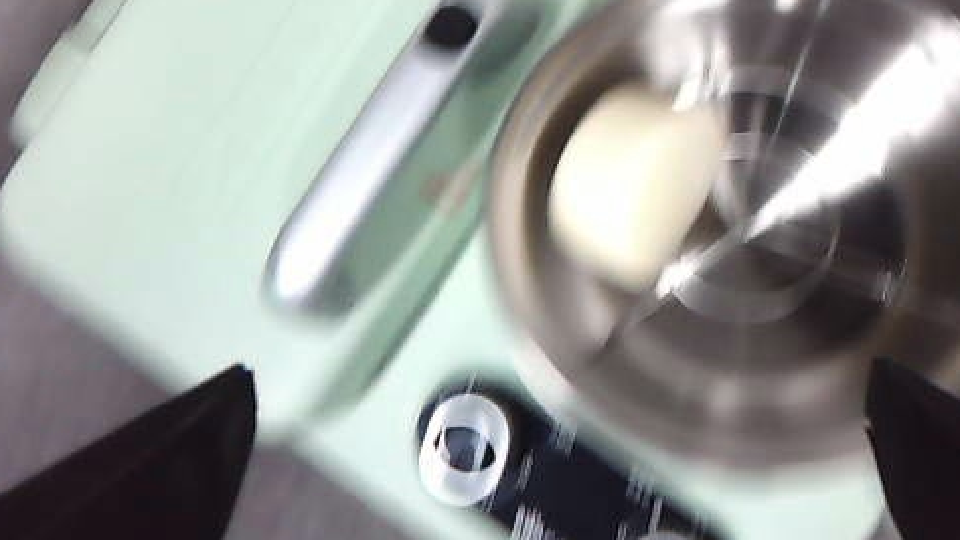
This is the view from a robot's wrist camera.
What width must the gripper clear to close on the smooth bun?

About 46 mm

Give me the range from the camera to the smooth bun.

About 257 mm

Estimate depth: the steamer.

About 261 mm

